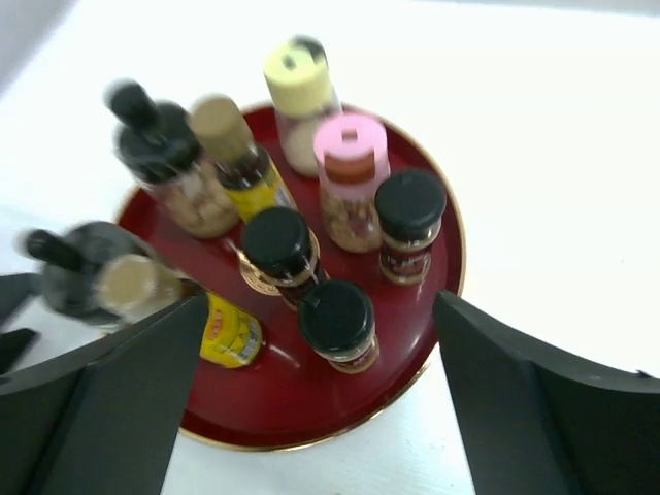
<question>What's the range from the camera to the pink-capped jar near (351,155), in meters?</question>
<answer>0.249 m</answer>
<question>What depth does the camera see the cream-capped jar near (297,83) at, in meters?</question>
<answer>0.282 m</answer>
<question>is the point at (264,271) more distant from the lens than the point at (101,88)
(Y/N)</question>
<answer>N</answer>
<question>what depth is the point at (287,299) at
Measure in meters.</question>
<answer>0.305 m</answer>
<question>i need the depth for the point at (309,111)
Measure in meters.</question>
<answer>0.306 m</answer>
